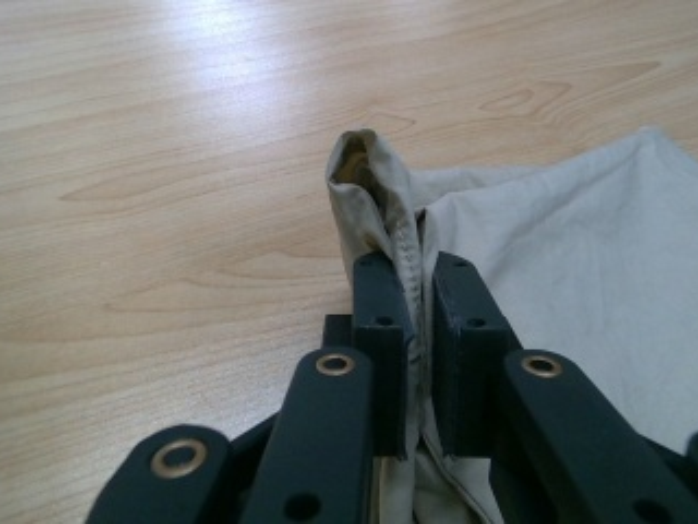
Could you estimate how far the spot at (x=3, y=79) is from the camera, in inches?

9.0 in

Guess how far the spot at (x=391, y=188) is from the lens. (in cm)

10.1 cm

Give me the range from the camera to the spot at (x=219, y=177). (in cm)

20.2 cm

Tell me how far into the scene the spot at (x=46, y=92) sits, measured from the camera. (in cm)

22.6 cm

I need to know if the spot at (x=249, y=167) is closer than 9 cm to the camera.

No

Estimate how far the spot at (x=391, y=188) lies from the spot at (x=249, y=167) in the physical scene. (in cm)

12.1 cm

